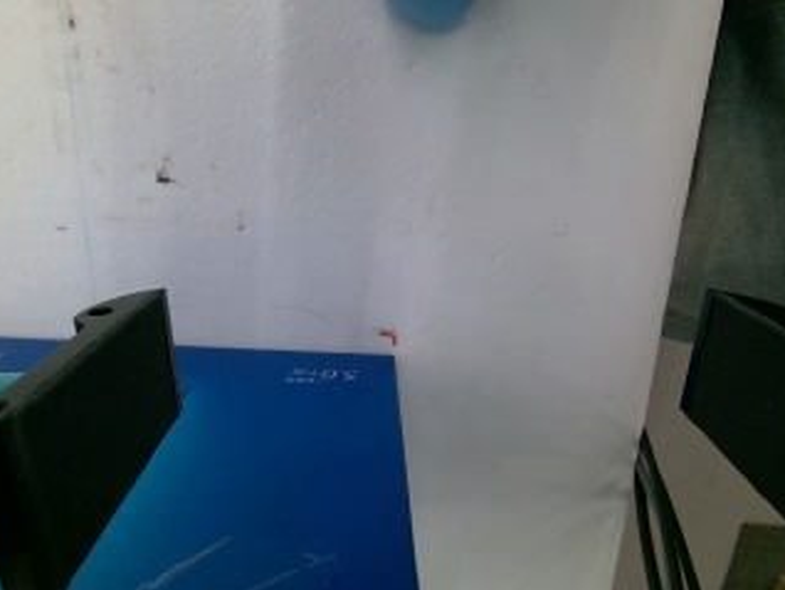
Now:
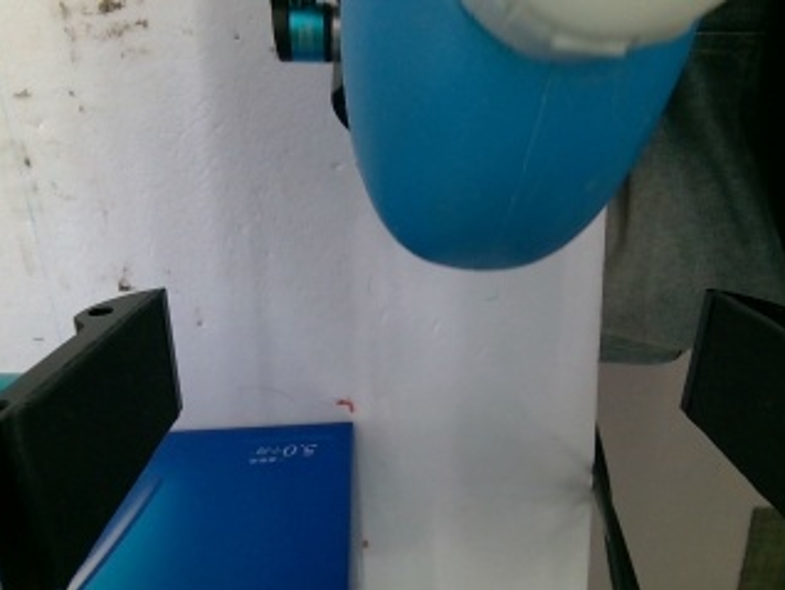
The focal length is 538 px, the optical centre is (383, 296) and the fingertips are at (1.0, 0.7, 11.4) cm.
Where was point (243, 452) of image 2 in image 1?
[278, 371]
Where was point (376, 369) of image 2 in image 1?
[427, 299]
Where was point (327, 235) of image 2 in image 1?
[392, 143]
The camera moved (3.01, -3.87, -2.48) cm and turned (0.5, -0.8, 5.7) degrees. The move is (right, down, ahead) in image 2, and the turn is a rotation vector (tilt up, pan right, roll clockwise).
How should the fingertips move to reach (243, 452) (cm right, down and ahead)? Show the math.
In image 1: (278, 371)
Lens distortion: small
With the camera's turn undone = (278, 371) rotated by (-0.5, 0.8, -5.7) degrees = (294, 385)
Parallax in y = 385 - 452 = -67 px
Pixels from centre = 385 - 296 = 89 px
Depth = (focal length × move down - pixels from centre × move ahead) / parallax = (538 × (-3.87) - 89 × (-2.48)) / (-67) = (-2082.06 - (-220.72)) / (-67) = -1861.34 / (-67) = 27.8 cm
Right of the camera = (x - centre x) × depth / focal length = (243 - 383) × 27.8 / 538 = -7.2 cm
Down from the camera = (y - centre y) × depth / focal length = (452 - 296) × 27.8 / 538 = 8.1 cm
Offset = (right, down, depth) - fingertips = (-7.2, 8.1, 27.8) - (1.0, 0.7, 11.4) = (-8.2, 7.4, 16.4) cm
Would the fingertips close on that exact spot? no
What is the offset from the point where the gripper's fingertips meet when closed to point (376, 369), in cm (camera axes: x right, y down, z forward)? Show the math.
In image 1: (427, 299)
Lens distortion: small
With the camera's turn undone = (427, 299) rotated by (-0.5, 0.8, -5.7) degrees = (435, 299)
Parallax in y = 299 - 369 = -70 px
Pixels from centre = 299 - 296 = 3 px
Depth = (focal length × move down - pixels from centre × move ahead) / parallax = (538 × (-3.87) - 3 × (-2.48)) / (-70) = (-2082.06 - (-7.44)) / (-70) = -2074.62 / (-70) = 29.6 cm
Right of the camera = (x - centre x) × depth / focal length = (376 - 383) × 29.6 / 538 = -0.4 cm
Down from the camera = (y - centre y) × depth / focal length = (369 - 296) × 29.6 / 538 = 4.0 cm
Offset = (right, down, depth) - fingertips = (-0.4, 4.0, 29.6) - (1.0, 0.7, 11.4) = (-1.4, 3.3, 18.2) cm
Would the fingertips close on that exact spot? no
